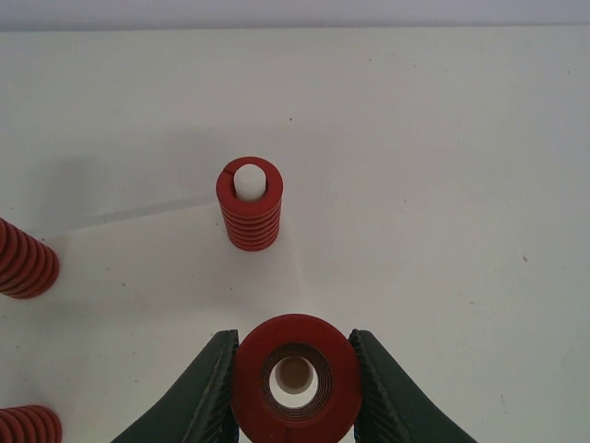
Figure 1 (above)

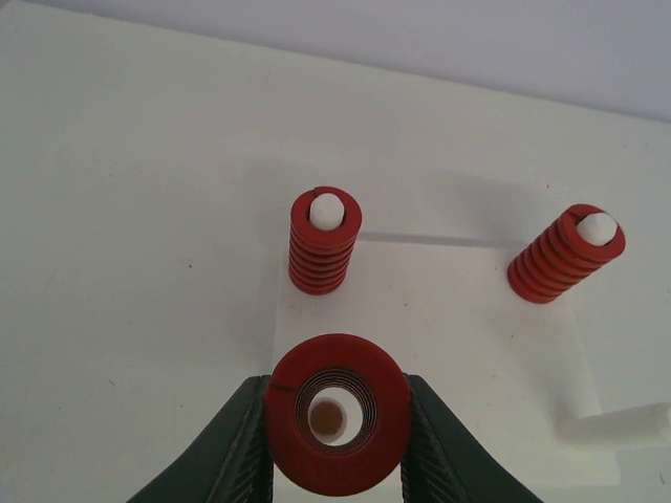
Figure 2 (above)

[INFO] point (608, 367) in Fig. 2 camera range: 222 millimetres
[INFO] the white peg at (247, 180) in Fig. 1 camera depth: 153 millimetres
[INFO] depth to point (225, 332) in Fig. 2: 208 millimetres
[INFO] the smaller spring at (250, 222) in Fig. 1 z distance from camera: 164 millimetres
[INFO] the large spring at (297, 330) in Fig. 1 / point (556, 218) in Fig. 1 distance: 234 millimetres
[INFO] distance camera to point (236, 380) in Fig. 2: 197 millimetres
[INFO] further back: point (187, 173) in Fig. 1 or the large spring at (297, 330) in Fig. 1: point (187, 173) in Fig. 1
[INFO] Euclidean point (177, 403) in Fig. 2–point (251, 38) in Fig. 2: 273 millimetres
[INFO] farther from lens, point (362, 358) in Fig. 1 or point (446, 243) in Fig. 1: point (446, 243) in Fig. 1
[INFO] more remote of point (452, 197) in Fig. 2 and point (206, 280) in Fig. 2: point (452, 197) in Fig. 2
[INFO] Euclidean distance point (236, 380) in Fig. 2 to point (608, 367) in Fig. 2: 198 millimetres
